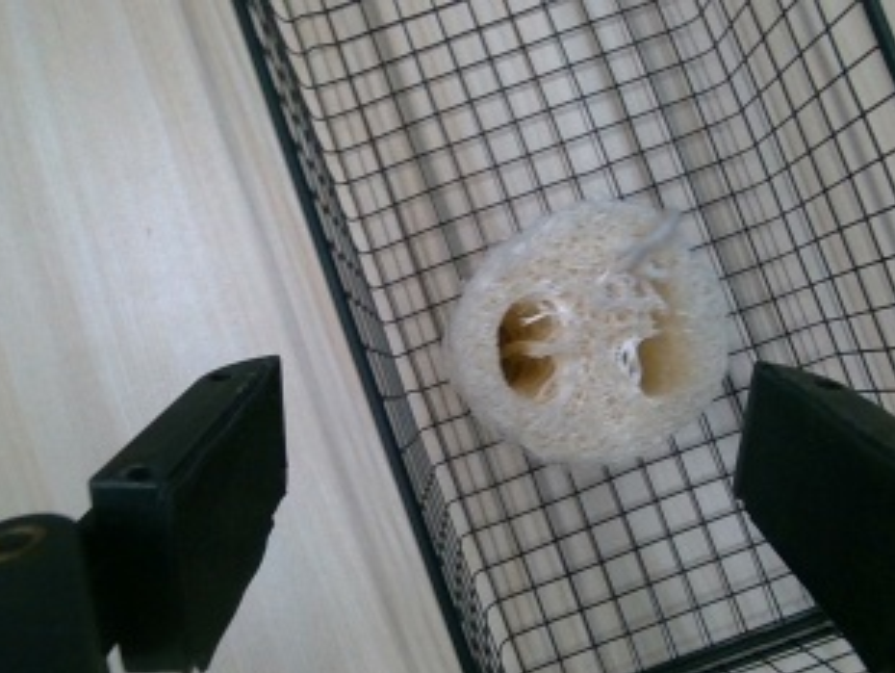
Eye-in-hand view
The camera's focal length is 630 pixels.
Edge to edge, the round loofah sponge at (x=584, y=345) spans 6.1 cm.
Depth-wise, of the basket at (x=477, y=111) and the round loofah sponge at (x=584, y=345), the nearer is the round loofah sponge.
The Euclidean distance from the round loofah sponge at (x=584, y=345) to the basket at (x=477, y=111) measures 12.2 cm.
